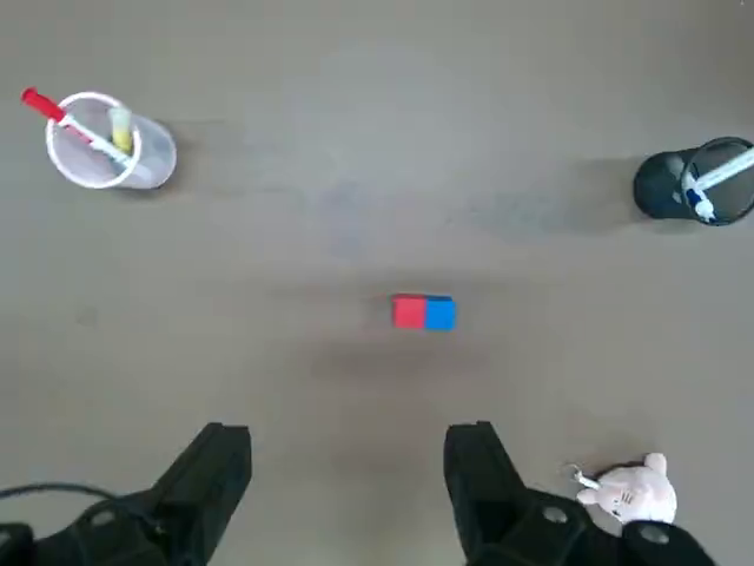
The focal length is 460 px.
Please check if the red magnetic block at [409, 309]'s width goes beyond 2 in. No
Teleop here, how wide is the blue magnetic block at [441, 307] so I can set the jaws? 1.4 in
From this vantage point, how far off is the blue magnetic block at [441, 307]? 21.3 in
